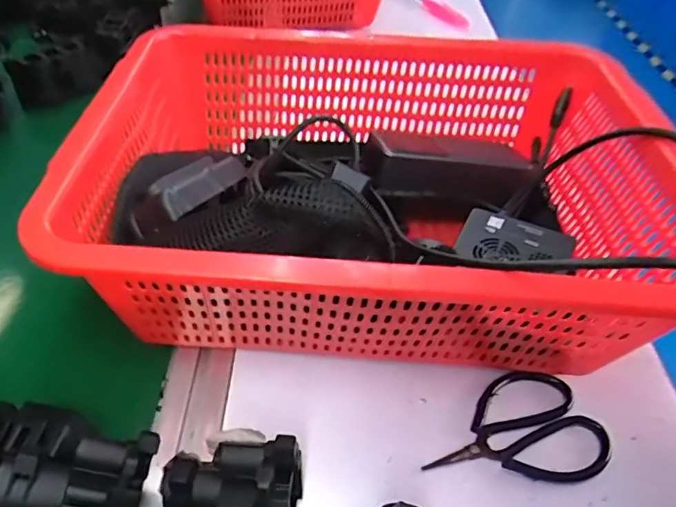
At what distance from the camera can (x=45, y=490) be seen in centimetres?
22.1

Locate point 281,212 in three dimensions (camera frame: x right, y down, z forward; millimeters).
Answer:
(-32, -21, 280)

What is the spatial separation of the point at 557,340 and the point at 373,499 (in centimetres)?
14.2

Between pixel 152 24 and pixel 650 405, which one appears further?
pixel 152 24

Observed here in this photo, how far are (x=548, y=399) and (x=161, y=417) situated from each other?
0.254 metres

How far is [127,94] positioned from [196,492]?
11.20 inches

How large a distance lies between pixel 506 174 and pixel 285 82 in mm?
202

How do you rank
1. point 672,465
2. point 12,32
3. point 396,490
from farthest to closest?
point 12,32 → point 672,465 → point 396,490

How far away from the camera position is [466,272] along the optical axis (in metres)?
0.261

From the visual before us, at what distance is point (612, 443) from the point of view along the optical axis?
336 millimetres

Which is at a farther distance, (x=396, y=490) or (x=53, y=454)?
(x=396, y=490)

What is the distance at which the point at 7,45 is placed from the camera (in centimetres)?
67.8

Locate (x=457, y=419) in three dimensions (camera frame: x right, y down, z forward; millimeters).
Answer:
(76, 108, 336)

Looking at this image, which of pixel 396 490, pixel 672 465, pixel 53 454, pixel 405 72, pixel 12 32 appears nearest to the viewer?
pixel 53 454

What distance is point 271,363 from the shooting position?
1.137 ft

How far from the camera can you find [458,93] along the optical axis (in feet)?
1.547

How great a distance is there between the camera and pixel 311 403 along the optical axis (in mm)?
325

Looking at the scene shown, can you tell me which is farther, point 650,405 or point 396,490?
point 650,405

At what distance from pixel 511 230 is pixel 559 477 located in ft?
0.532

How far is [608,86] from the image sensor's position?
0.434m

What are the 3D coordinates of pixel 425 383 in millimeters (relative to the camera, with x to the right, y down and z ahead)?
(57, 88, 349)

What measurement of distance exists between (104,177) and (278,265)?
0.156 metres

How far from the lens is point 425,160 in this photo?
1.368ft
